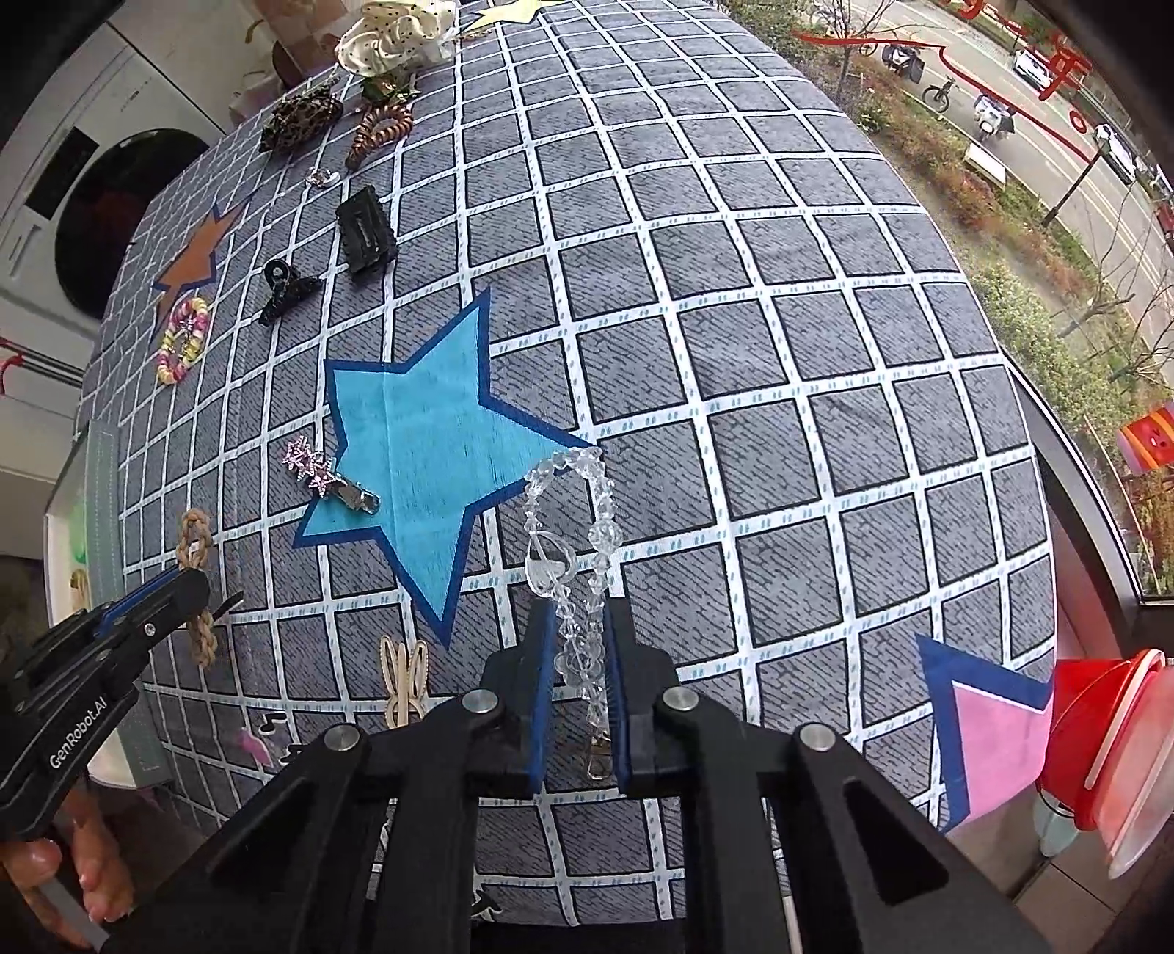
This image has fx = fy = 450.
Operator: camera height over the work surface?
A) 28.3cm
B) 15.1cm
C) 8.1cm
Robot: B
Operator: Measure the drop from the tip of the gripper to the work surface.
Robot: 2.0cm.
